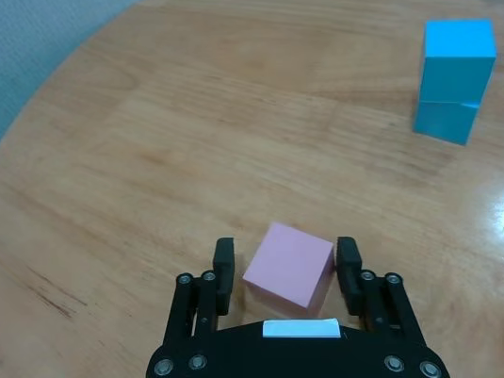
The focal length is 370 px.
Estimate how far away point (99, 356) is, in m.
0.178
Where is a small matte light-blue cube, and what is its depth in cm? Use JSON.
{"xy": [459, 45], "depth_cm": 17.5}
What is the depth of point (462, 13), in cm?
28.3
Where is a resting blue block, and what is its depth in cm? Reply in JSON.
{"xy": [444, 121], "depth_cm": 20.5}
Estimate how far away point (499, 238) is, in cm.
17.5
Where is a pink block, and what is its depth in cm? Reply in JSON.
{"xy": [291, 267], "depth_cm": 16.0}
